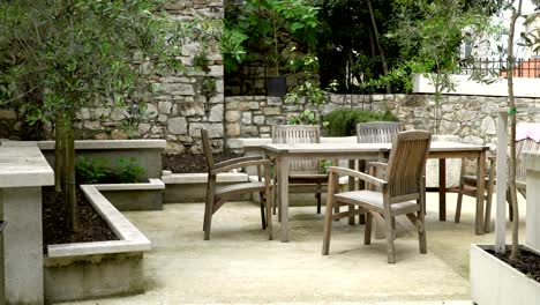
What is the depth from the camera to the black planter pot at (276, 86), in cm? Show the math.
Edge pixels: (276, 76), (276, 96)
True size across the view ≈ 27.4 cm
Apparent size = 96 − 76 = 20 px
Focal length ≈ 790 px
Depth = focal length × true size / apparent size = 790 × 27.4 / 20 = 1082.3 cm
